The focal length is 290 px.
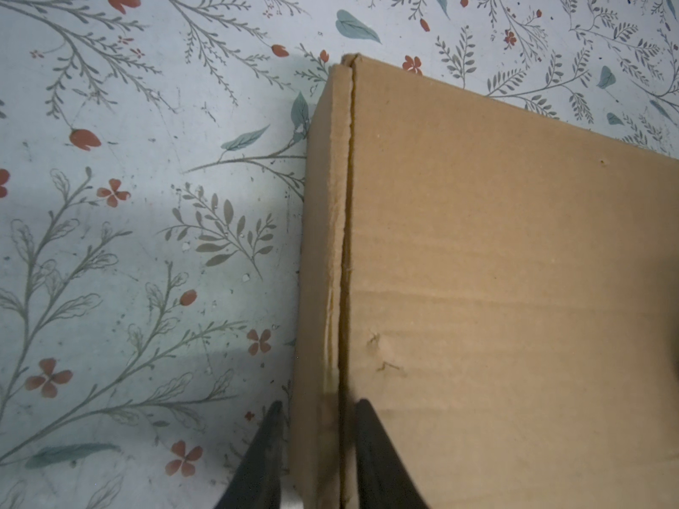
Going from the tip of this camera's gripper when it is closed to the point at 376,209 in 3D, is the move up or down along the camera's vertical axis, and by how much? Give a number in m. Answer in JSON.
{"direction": "up", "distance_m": 0.067}

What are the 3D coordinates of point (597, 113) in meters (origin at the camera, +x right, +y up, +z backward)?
(0.228, 0.118, -0.272)

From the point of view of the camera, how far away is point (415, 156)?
0.405ft

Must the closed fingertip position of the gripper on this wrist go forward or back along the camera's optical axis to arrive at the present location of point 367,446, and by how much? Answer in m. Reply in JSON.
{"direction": "back", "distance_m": 0.019}

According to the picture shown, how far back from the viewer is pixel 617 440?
14.0 cm

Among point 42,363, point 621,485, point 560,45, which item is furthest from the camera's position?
point 560,45

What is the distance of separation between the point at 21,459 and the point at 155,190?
0.11 metres

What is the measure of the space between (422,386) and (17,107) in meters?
0.20

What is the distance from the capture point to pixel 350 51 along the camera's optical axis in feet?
0.60

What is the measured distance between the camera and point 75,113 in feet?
0.40

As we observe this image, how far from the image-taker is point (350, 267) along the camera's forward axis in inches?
4.09

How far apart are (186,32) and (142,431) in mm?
183

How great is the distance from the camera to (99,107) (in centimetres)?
12.6

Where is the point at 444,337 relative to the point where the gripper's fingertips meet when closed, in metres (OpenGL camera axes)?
(0.048, 0.021, -0.020)

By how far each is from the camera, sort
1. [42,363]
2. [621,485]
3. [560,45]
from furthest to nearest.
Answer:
[560,45] → [621,485] → [42,363]

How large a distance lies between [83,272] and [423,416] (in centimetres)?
14.8

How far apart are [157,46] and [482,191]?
0.569ft

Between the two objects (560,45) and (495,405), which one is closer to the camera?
(495,405)

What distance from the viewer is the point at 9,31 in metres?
0.12

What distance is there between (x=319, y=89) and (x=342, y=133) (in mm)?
77

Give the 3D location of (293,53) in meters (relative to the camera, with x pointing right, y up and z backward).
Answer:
(-0.028, 0.112, -0.168)

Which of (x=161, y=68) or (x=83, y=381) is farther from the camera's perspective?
(x=161, y=68)

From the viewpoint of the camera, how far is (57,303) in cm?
11.0

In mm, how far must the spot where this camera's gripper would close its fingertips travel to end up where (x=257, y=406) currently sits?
53

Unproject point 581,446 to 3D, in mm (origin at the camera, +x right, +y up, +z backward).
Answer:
(103, -77, -131)

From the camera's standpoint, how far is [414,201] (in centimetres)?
12.0
